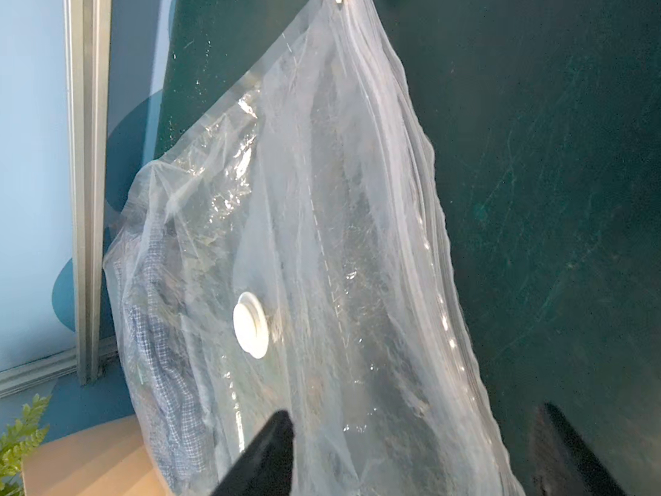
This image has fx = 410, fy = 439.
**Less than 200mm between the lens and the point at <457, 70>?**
Yes.

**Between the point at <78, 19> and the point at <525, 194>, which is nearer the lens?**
The point at <525, 194> is closer to the camera.

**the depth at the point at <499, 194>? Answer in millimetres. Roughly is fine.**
Depth: 162mm.

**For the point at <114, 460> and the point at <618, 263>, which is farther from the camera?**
The point at <114, 460> is the more distant one.

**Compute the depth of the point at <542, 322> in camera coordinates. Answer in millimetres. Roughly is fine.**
That's 156mm.

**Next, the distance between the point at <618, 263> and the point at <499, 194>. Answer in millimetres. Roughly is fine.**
I get 52mm.

